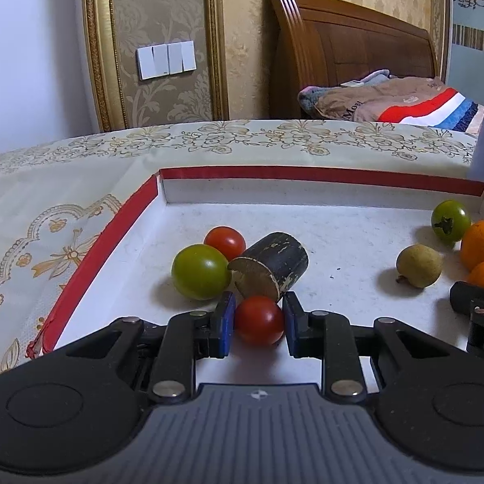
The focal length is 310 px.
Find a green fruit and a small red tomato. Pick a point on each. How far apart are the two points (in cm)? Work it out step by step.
Green fruit: at (201, 275), depth: about 16.6 cm
Small red tomato: at (257, 315), depth: about 14.2 cm
Offset in the image plane: about 3.5 cm
Depth offset = 16.6 - 14.2 = 2.4 cm
Straight-line distance = sqrt(offset in the image plane^2 + depth offset^2) = sqrt(3.5^2 + 2.4^2) = 4.2 cm
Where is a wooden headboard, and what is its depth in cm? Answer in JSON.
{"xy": [330, 42], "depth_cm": 106.6}
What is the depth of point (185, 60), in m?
0.769
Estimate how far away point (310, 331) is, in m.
0.102
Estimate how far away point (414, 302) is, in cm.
17.5
